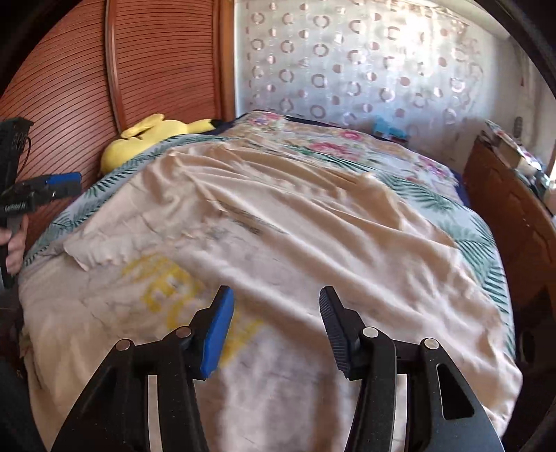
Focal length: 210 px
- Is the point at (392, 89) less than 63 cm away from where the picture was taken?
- no
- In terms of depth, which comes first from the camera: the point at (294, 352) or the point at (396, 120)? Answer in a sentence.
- For the point at (294, 352) versus the point at (396, 120), closer to the camera is the point at (294, 352).
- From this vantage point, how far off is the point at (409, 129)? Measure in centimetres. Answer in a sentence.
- The range from the camera to the point at (409, 129) is 143.1 cm.
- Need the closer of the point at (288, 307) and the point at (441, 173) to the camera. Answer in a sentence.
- Looking at the point at (288, 307) and the point at (441, 173), what sits nearer the lens is the point at (288, 307).
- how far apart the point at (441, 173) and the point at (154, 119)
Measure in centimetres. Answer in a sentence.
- A string stretched from the point at (441, 173) to the point at (154, 119) would measure 137.4 cm.
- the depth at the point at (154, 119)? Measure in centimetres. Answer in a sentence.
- The distance from the camera to the point at (154, 119) comes out to 61.1 cm.
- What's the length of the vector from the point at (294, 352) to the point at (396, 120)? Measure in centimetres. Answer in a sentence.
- The point at (294, 352) and the point at (396, 120) sit about 199.1 cm from each other.
